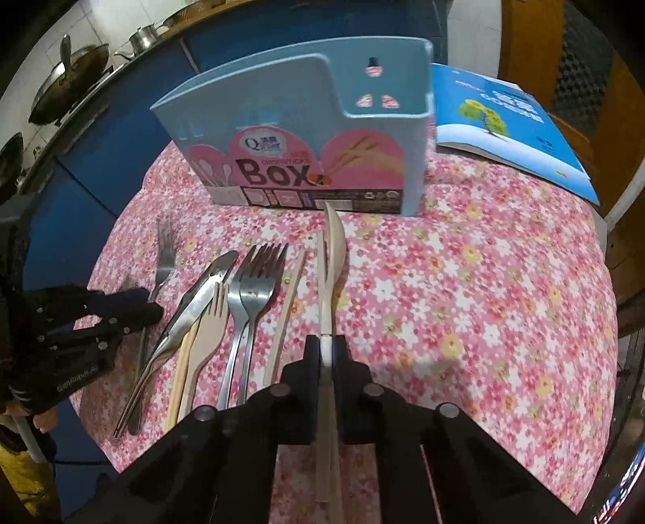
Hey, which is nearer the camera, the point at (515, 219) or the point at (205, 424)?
the point at (205, 424)
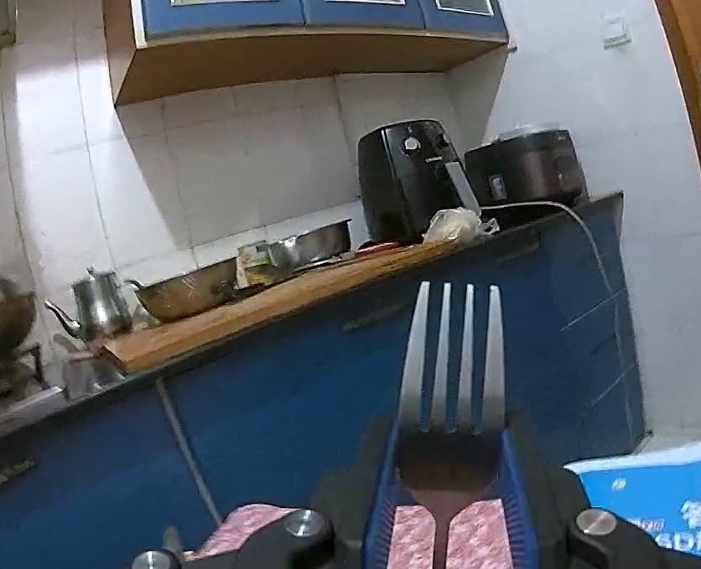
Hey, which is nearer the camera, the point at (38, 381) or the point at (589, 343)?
the point at (38, 381)
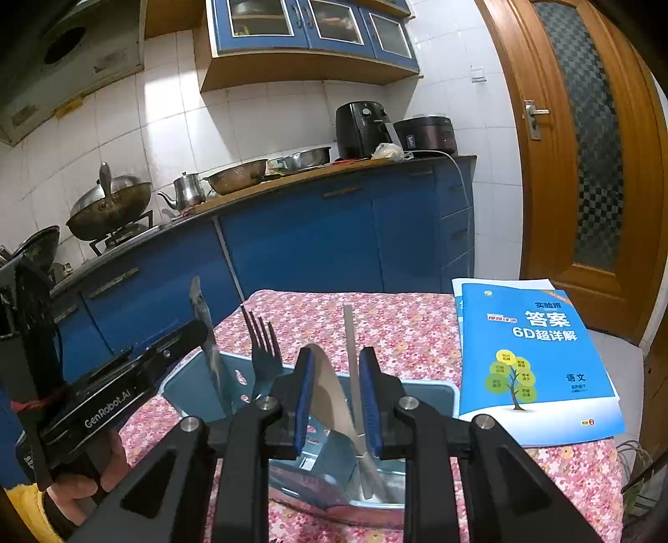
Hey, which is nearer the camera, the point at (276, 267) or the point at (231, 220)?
the point at (231, 220)
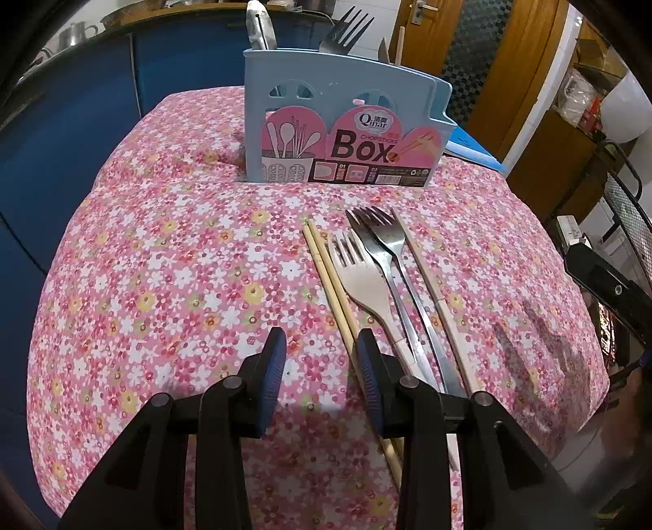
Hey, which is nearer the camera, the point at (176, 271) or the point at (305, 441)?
the point at (305, 441)
